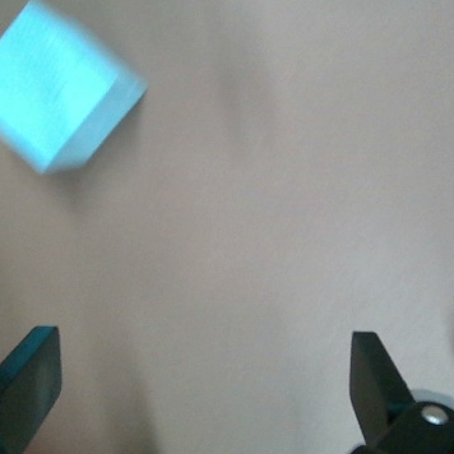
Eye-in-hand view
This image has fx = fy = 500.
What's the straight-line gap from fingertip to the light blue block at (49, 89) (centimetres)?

15.4

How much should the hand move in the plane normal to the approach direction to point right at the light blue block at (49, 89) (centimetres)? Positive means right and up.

-8.3, 9.5

